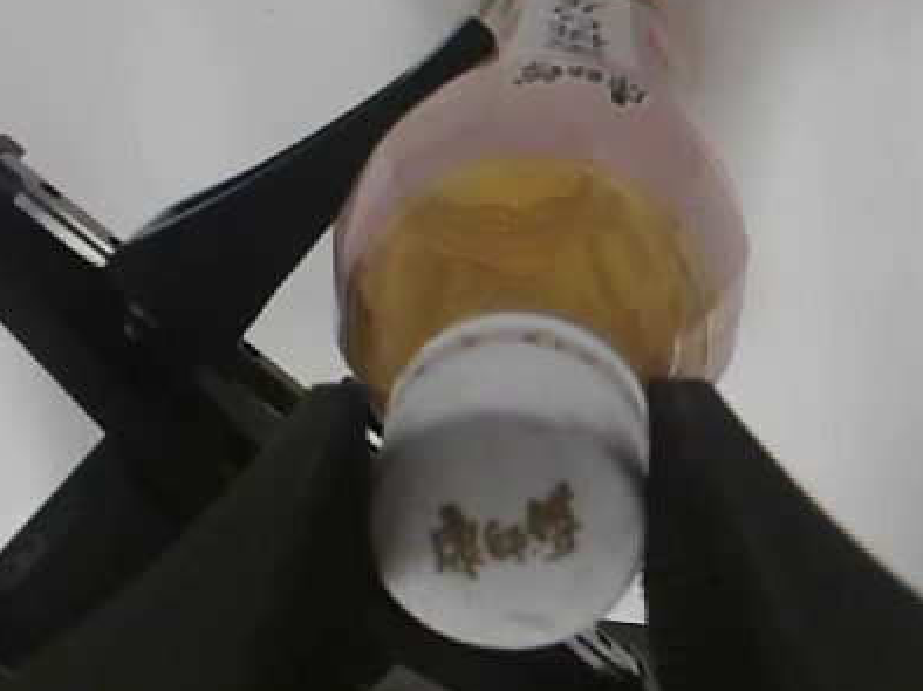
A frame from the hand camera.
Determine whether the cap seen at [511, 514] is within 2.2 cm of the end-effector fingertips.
yes
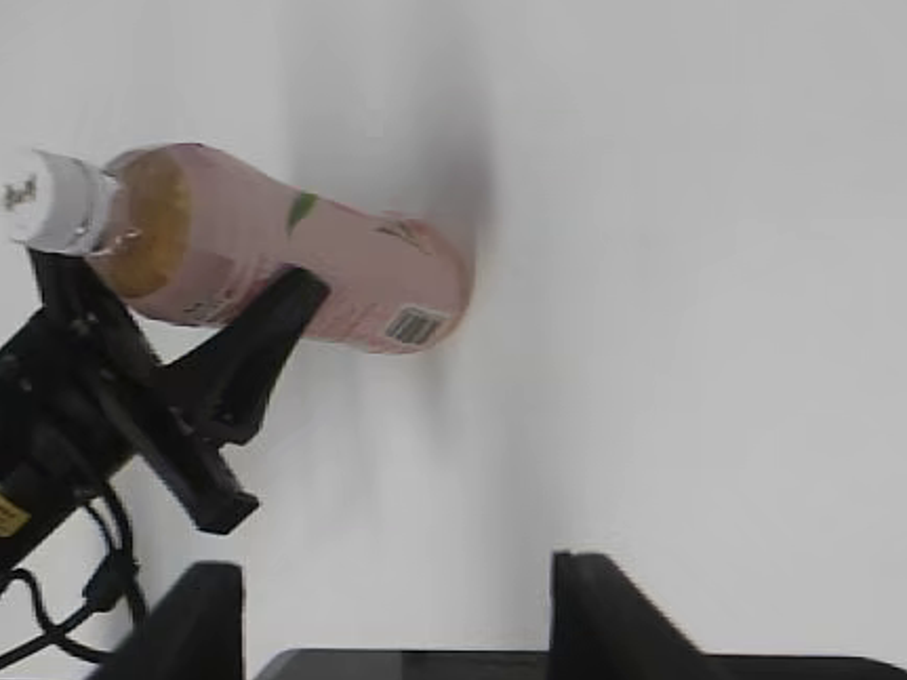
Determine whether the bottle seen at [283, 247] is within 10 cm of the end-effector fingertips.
no
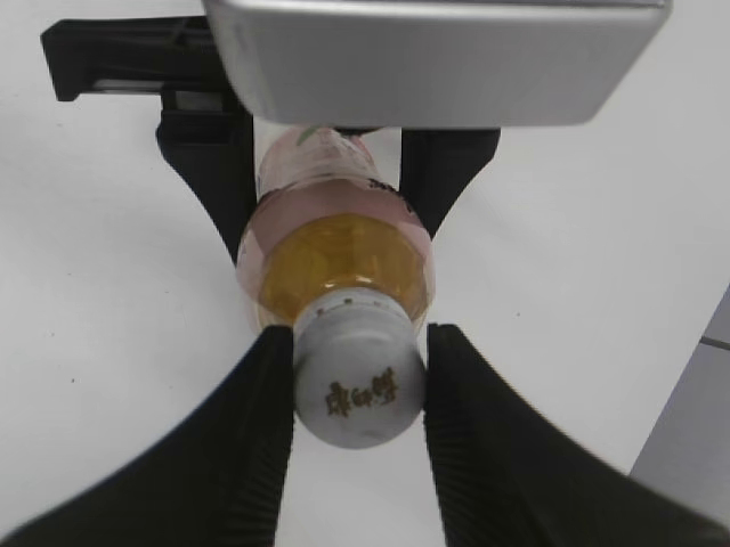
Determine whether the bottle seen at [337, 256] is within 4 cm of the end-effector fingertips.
yes
